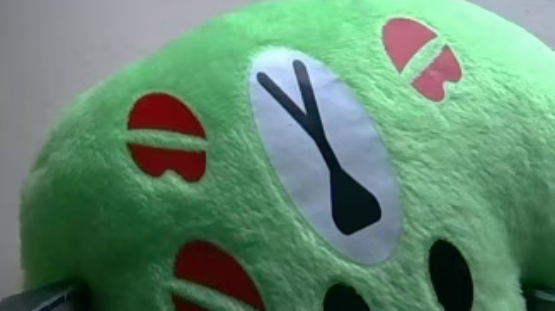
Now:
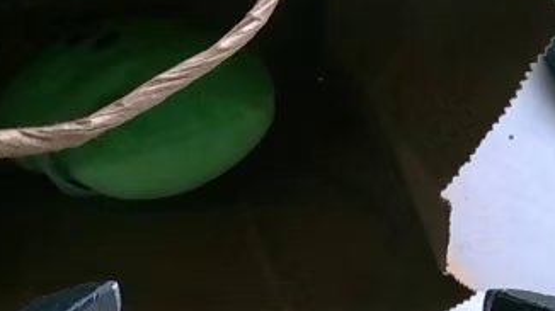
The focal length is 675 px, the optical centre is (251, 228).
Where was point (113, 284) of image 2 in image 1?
on the gripper
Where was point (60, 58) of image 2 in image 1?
out of view
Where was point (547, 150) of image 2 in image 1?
out of view
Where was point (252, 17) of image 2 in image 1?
out of view
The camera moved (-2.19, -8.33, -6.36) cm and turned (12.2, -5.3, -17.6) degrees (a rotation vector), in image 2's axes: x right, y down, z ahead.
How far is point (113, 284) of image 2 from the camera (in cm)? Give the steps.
Match in image 1: it moves with the camera, so can't triangulate
Depth: about 9.7 cm
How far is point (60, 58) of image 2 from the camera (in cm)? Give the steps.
Match in image 1: out of view, so can't triangulate
Depth: about 17.6 cm
